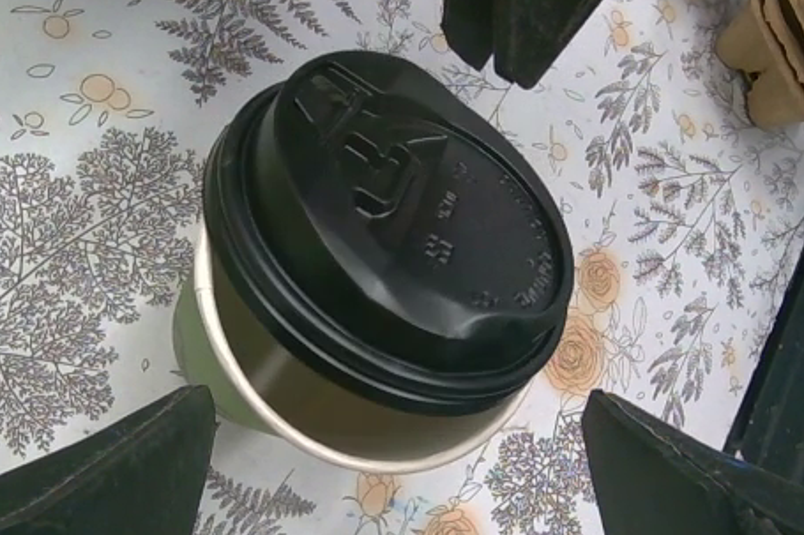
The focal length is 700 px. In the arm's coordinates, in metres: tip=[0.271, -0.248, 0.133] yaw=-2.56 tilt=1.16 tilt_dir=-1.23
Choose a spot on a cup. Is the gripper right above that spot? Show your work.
Cup: pixel (373, 302)
Where the gripper would land: (398, 406)
Offset right in the image ≈ -0.016 m
Offset up in the image ≈ 0.015 m
Image right, in the arm's axes = (cos(yaw), sin(yaw)) = (cos(-2.56), sin(-2.56)) = (-0.836, -0.549)
Image up, in the arm's axes = (-sin(yaw), cos(yaw)) = (0.549, -0.836)
Move = offset right × image right + offset up × image up = -0.016 × (-0.836, -0.549) + 0.015 × (0.549, -0.836) = (0.022, -0.004) m
Goal = tip + move = (0.271, -0.248) + (0.022, -0.004) = (0.293, -0.252) m
Distance to move = √(0.022² + (-0.004)²) = 0.022 m
Lined up (within 0.02 m)? 0.022 ≥ 0.02, so no
